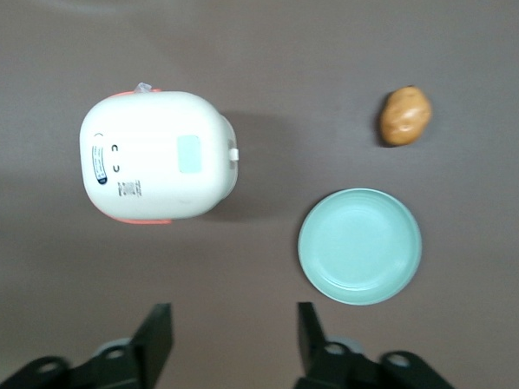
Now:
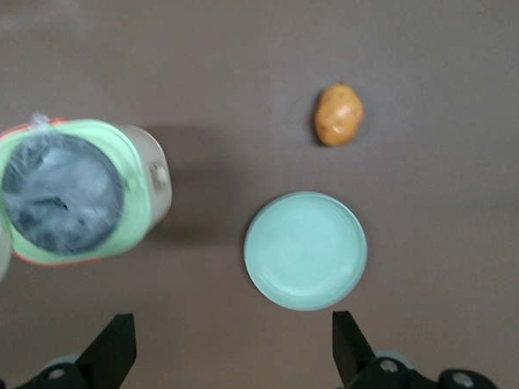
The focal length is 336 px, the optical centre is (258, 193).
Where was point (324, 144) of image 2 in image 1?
[387, 143]
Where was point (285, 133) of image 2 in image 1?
[350, 130]
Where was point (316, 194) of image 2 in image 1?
[375, 190]
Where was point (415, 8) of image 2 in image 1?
[491, 21]
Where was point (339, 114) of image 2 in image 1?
[407, 114]
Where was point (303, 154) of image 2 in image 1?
[365, 152]
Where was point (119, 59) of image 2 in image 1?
[204, 48]
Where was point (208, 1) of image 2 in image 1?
[292, 2]
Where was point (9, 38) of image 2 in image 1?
[111, 23]
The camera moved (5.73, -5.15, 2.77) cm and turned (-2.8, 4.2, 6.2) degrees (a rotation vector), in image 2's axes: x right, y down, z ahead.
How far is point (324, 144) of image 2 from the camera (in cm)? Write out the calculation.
In image 1: (387, 143)
Lens distortion: small
With the camera's turn undone = (387, 143) rotated by (2.8, -4.2, -6.2) degrees = (354, 115)
Parallax in x = 354 - 324 = 30 px
Pixels from centre = 354 - 258 = 96 px
Depth = (focal length * move right - pixels from centre * move ahead) / parallax = (336 * 5.73 - 96 * 2.77) / 30 = (1925.28 - 265.92) / 30 = 1659.36 / 30 = 55.3 cm
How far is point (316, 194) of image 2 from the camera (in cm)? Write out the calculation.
In image 1: (375, 190)
Lens distortion: small
With the camera's turn undone = (375, 190) rotated by (2.8, -4.2, -6.2) degrees = (346, 163)
Parallax in y = 163 - 194 = -31 px
Pixels from centre = 163 - 193 = -30 px
Depth = (focal length * move down - pixels from centre * move ahead) / parallax = (336 * (-5.15) - (-30) * 2.77) / (-31) = (-1730.4 - (-83.1)) / (-31) = -1647.3 / (-31) = 53.1 cm
